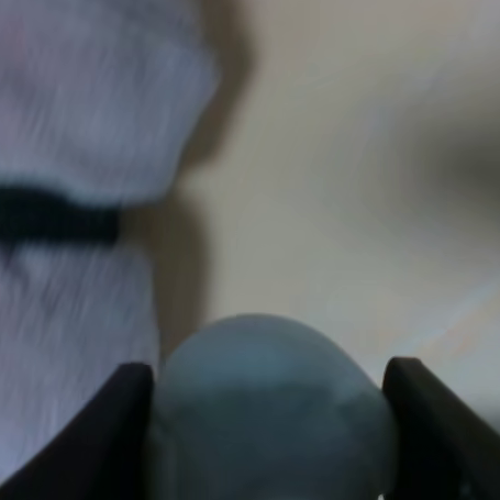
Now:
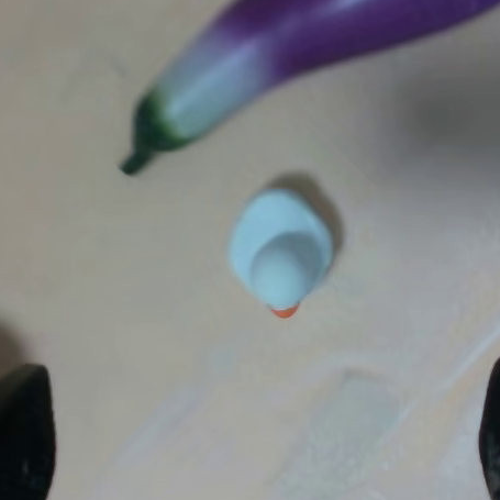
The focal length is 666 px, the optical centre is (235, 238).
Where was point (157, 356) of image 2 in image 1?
[408, 35]
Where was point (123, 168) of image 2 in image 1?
out of view
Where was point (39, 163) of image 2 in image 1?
out of view
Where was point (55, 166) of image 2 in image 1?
out of view
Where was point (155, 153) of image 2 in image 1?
out of view
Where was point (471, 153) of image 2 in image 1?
out of view
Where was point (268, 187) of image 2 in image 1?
out of view
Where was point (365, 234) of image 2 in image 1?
out of view
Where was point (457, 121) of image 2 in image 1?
out of view
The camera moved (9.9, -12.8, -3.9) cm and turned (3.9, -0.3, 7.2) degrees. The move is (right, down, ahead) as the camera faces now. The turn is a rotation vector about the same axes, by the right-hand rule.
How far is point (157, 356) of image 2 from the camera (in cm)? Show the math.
Match in image 1: (408, 35)
Lens distortion: small
With the camera's turn undone = (408, 35) rotated by (-3.9, 0.3, -7.2) degrees = (385, 64)
Disparity in y = 64 - 356 = -292 px
Pixels from centre = 64 - 238 = -174 px
Depth = (focal length · move down - pixels from centre · move ahead) / disparity = (666 · (-12.8) - (-174) · (-3.9)) / (-292) = (-8524.8 - 678.6) / (-292) = -9203.4 / (-292) = 31.5 cm
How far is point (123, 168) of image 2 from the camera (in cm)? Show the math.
Match in image 1: out of view, so can't triangulate
Depth by eye ≈ 30.8 cm
